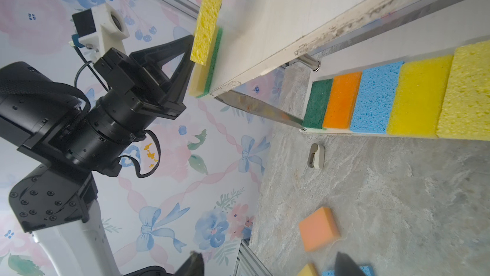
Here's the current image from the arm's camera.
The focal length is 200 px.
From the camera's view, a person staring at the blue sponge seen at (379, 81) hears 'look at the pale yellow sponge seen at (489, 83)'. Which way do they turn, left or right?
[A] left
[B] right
[B]
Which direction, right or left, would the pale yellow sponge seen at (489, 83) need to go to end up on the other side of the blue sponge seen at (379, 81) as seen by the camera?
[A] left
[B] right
[A]
